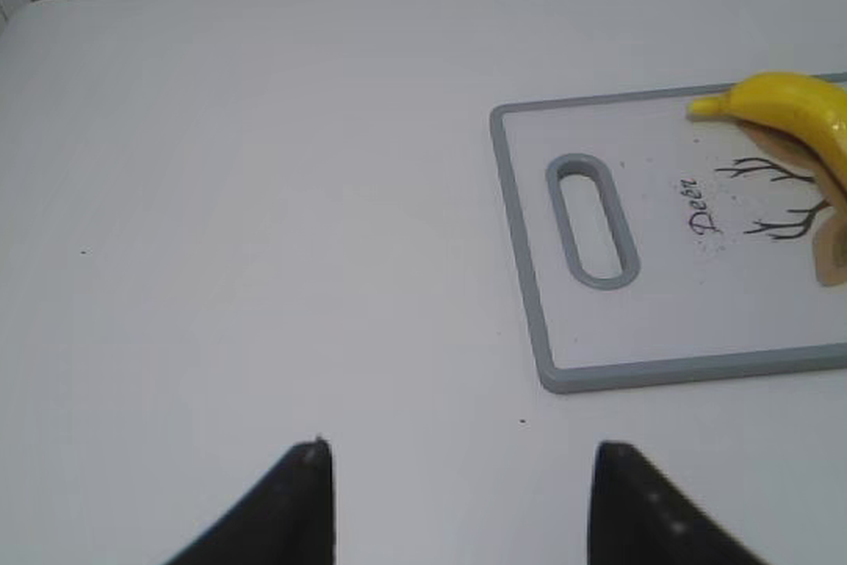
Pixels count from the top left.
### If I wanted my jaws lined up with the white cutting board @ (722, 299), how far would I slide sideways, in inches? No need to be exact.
right by 6 inches

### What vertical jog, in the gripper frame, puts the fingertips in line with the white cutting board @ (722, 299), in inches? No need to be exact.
down by 3 inches

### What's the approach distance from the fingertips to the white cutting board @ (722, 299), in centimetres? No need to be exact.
29 centimetres

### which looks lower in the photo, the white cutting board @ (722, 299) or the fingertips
the fingertips

